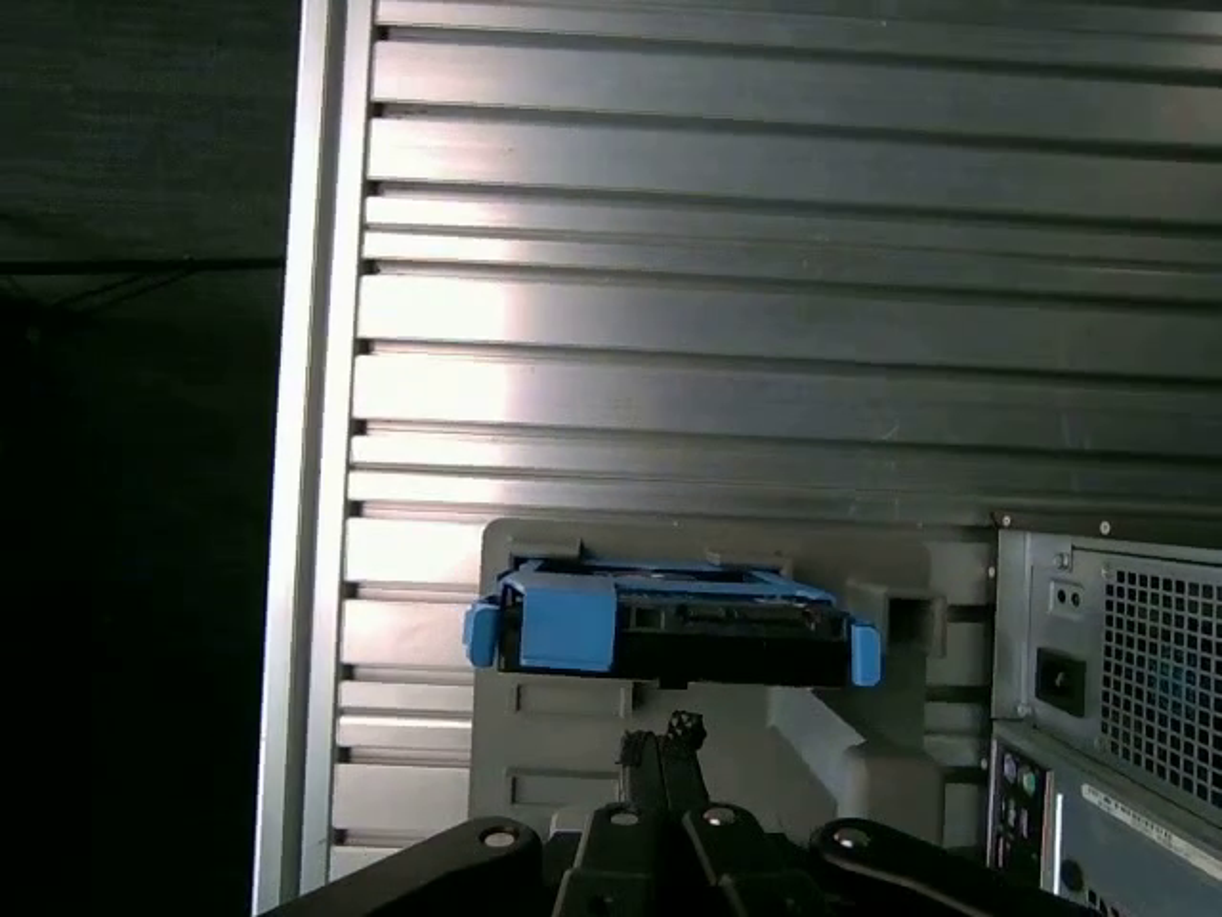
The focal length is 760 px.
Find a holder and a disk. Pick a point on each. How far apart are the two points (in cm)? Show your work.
Holder: at (554, 726), depth ~ 35.5 cm
Disk: at (667, 633), depth ~ 21.5 cm
Offset in the image plane ~ 8.6 cm
Depth offset = 35.5 - 21.5 = 14.0 cm
Total distance = sqrt(offset in the image plane**2 + depth offset**2) = sqrt(8.6**2 + 14.0**2) = 16.4 cm
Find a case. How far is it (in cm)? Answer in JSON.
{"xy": [1125, 648], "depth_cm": 29.3}
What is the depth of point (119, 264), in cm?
102.2
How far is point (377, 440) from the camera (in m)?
0.370
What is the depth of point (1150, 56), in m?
0.382
